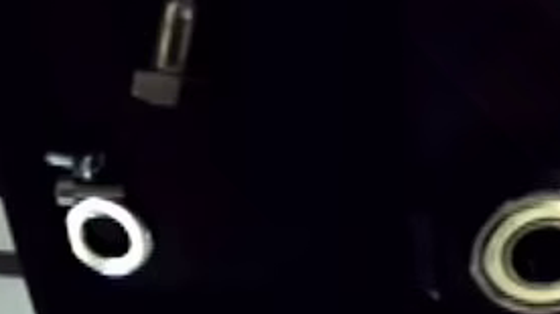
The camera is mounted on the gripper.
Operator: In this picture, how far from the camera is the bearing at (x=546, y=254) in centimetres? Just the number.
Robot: 17.0
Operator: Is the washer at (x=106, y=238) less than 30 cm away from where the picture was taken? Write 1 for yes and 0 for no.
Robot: 1
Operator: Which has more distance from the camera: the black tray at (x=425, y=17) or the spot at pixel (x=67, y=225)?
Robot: spot at pixel (x=67, y=225)
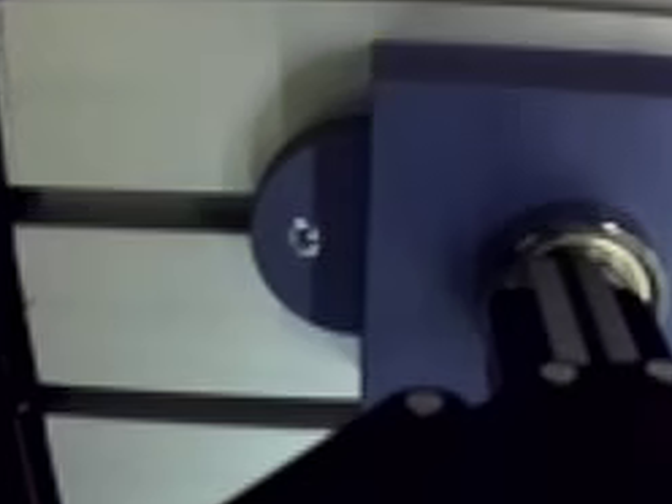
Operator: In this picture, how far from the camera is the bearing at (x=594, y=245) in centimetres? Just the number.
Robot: 17.9
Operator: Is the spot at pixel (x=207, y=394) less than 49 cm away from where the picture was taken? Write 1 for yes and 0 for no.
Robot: 1
